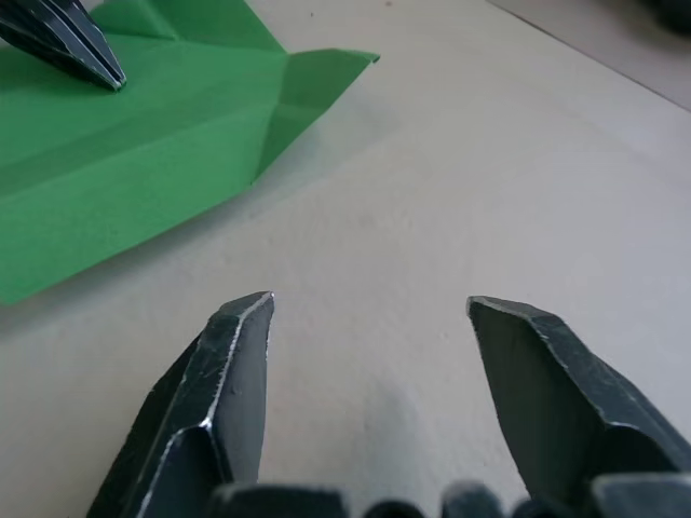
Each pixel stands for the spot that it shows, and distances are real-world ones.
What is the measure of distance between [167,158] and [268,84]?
0.230ft

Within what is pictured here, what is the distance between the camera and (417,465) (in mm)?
117

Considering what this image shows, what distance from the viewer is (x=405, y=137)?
7.76 inches

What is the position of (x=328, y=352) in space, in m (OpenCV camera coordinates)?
(-0.006, 0.031, 0.135)

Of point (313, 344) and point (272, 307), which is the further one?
point (313, 344)

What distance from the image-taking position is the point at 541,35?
285mm

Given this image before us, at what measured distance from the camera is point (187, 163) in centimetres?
16.3

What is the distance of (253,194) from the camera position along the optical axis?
0.172 m

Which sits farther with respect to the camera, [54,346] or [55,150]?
[55,150]

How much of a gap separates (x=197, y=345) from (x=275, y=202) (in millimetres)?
106

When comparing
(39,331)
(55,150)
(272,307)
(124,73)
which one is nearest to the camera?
(272,307)

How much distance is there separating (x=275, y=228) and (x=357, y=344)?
57 mm

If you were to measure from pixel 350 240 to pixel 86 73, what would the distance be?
139 mm

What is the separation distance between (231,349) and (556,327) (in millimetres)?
56

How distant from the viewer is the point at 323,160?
7.35 inches

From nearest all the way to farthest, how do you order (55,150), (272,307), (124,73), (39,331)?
(272,307)
(39,331)
(55,150)
(124,73)

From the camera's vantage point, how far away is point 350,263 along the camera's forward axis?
159mm

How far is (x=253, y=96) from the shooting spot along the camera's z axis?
197 millimetres

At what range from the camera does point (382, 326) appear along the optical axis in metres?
0.142

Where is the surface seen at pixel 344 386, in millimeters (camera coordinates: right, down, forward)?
(0, 40, 128)

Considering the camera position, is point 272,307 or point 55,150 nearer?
point 272,307

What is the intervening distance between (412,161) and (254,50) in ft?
0.363

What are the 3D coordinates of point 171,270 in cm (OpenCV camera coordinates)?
(-6.2, 0.5, 14.8)
